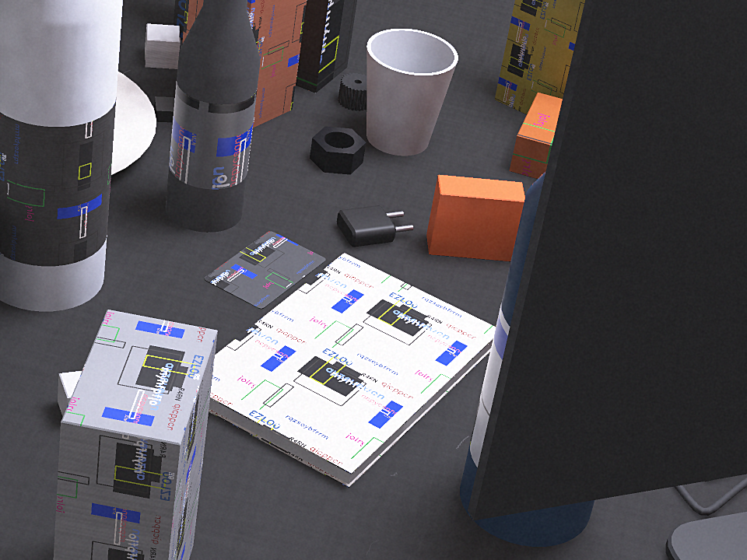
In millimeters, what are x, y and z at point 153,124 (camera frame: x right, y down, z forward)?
(-179, -127, 1524)

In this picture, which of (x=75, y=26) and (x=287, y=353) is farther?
(x=287, y=353)

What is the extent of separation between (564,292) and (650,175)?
7.4 cm

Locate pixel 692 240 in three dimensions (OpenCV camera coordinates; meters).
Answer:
(0.161, -0.020, 0.943)

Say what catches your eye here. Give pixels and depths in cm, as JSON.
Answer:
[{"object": "box", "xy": [475, 218], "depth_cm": 143.5}, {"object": "nut", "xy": [338, 150], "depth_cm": 151.9}]

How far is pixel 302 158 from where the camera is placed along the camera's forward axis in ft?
5.052

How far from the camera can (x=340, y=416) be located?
4.146 ft

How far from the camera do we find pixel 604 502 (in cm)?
125.1

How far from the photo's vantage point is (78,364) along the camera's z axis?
129.0 cm

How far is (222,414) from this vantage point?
126.6 cm

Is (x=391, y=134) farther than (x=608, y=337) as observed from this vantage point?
Yes

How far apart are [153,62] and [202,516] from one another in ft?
1.815

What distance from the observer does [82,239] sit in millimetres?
1308

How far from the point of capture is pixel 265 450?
1245 millimetres

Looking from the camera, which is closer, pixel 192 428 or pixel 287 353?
pixel 192 428

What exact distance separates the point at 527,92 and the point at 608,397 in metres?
0.681

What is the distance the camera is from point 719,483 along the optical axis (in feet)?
4.209

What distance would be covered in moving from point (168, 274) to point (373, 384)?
19.2cm
